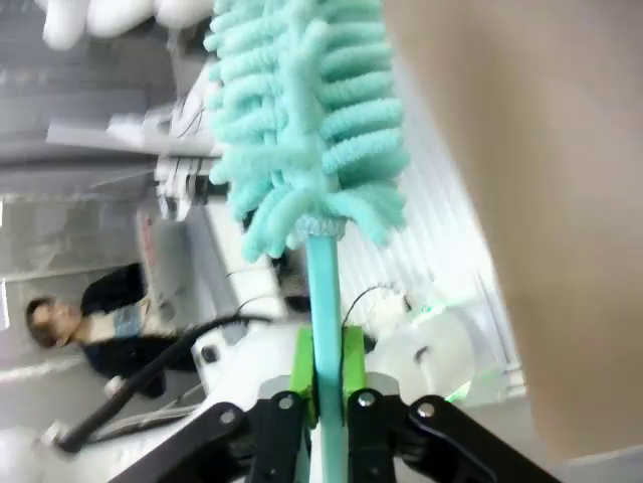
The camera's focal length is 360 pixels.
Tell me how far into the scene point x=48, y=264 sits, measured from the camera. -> 246 cm
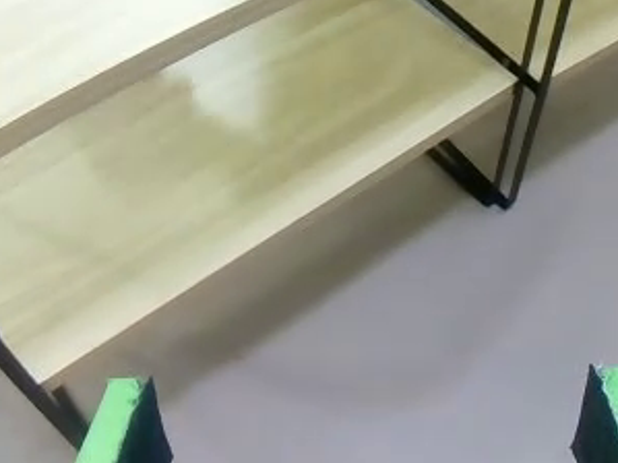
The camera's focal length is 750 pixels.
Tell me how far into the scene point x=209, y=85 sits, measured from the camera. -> 54 cm
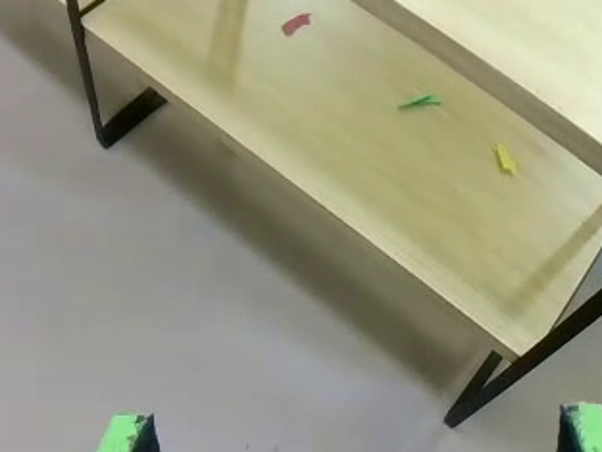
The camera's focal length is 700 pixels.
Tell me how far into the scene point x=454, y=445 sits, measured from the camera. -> 53 cm
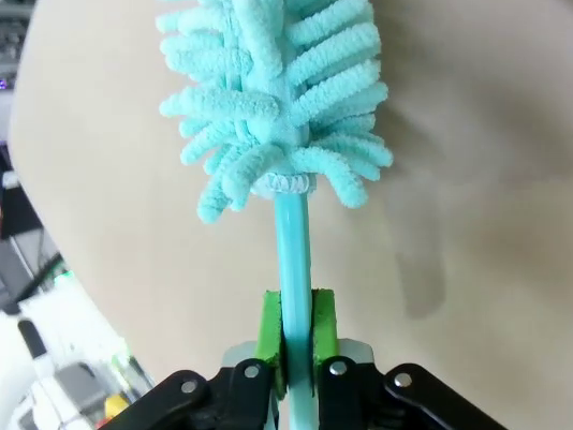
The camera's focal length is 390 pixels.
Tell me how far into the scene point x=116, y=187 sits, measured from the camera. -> 30 cm
